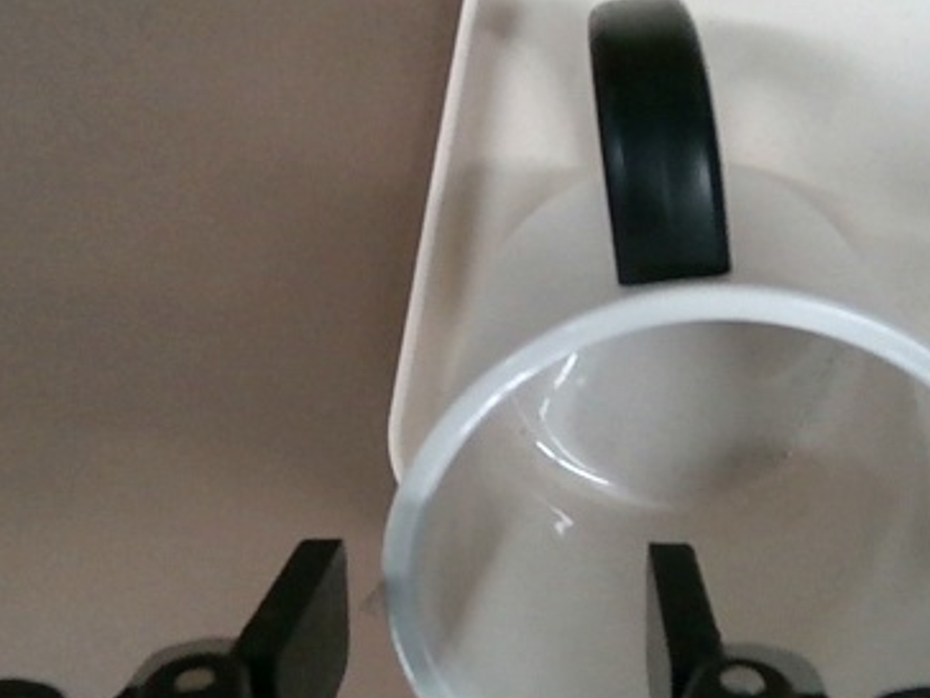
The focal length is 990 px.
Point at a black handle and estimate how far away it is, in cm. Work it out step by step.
Position in the image: (655, 136)
Endpoints: (602, 147), (716, 132)
Apparent span = sqrt((716 - 602)**2 + (147 - 132)**2) = 115 px
True span ~ 1.5 cm
Depth = focal length * true span / apparent span = 990 * 1.5 / 115 = 12.9 cm
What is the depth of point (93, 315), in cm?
22.7
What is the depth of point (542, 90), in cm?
20.4
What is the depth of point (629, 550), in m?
0.21
